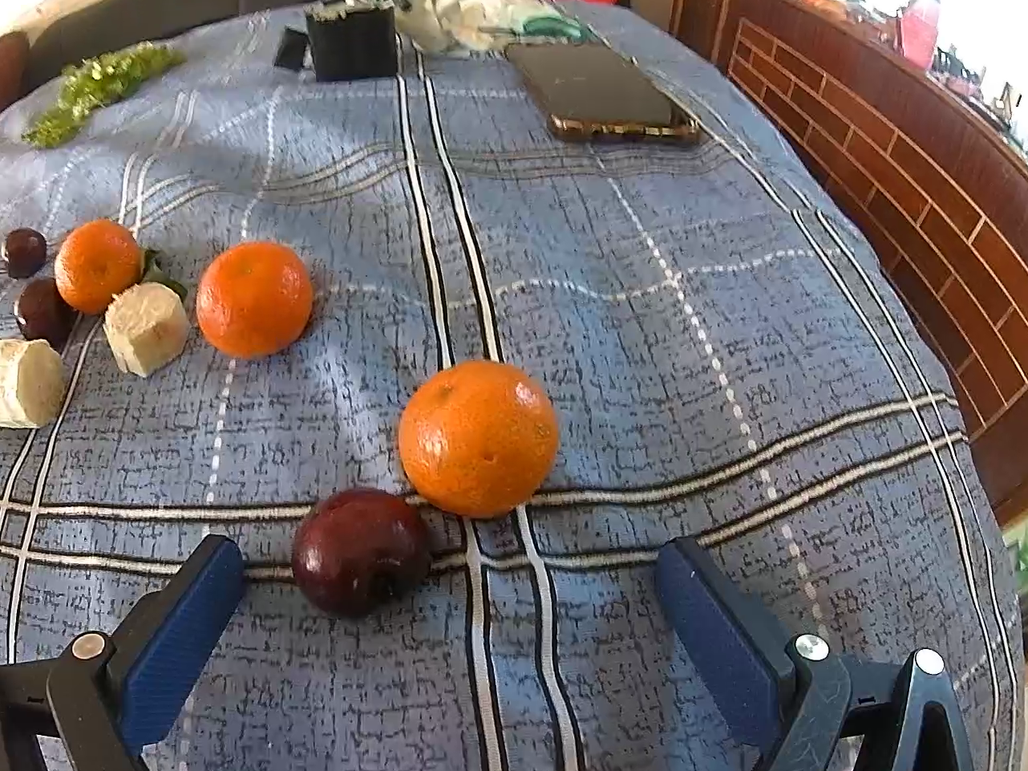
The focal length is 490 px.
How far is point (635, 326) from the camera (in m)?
0.139
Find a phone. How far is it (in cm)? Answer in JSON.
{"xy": [605, 94], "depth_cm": 21.7}
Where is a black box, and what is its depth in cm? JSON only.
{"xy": [350, 42], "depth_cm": 23.8}
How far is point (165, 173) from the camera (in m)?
0.197
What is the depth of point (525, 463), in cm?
9.6
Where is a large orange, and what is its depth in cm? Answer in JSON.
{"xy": [479, 436], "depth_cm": 9.5}
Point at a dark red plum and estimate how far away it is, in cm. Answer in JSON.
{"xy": [360, 551], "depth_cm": 9.3}
